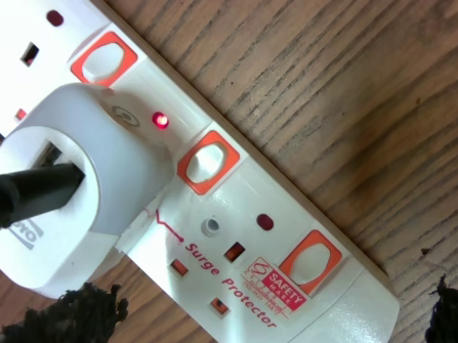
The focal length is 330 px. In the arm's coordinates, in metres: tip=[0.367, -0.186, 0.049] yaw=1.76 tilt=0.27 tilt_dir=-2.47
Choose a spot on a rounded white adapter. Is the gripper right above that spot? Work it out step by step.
Rounded white adapter: at (51, 252)
Where the gripper would land: (286, 260)
Gap right in the image: about -0.068 m
Gap up in the image: about 0.012 m
Image right, in the arm's axes = (cos(yaw), sin(yaw)) = (cos(1.76), sin(1.76)) = (-0.188, 0.982)
Image up, in the arm's axes = (-sin(yaw), cos(yaw)) = (-0.982, -0.188)
Move = gap right * image right + gap up * image up = -0.068 * (-0.188, 0.982) + 0.012 * (-0.982, -0.188) = (0.001, -0.069) m
Target = tip + move = (0.367, -0.186) + (0.001, -0.069) = (0.368, -0.255) m
Distance to move = sqrt(0.001^2 + (-0.069)^2) = 0.069 m
Lined up (within 0.02 m)? 0.069 >= 0.02, so no
